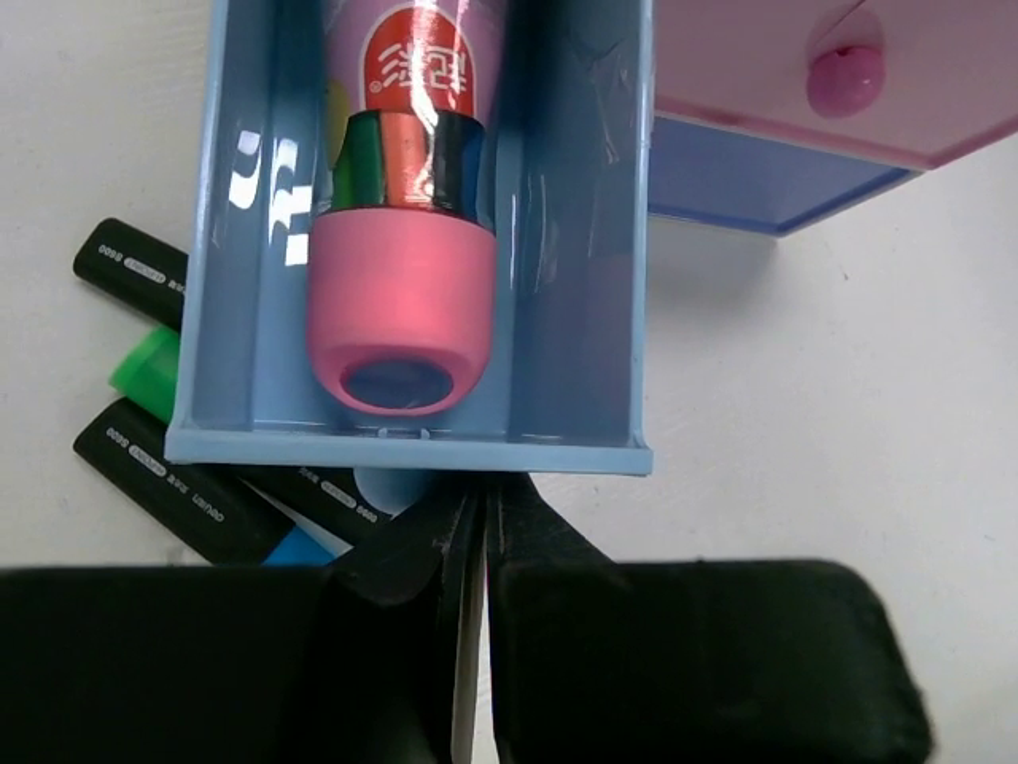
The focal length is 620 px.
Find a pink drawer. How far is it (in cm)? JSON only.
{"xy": [737, 59], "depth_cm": 16.2}
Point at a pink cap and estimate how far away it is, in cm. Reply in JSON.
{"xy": [401, 279], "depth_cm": 11.7}
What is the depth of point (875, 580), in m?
0.30
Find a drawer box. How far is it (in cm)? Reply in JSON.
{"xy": [557, 398], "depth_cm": 13.6}
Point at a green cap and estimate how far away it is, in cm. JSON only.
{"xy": [143, 378], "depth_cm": 20.7}
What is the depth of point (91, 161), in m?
0.22
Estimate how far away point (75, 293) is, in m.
0.22
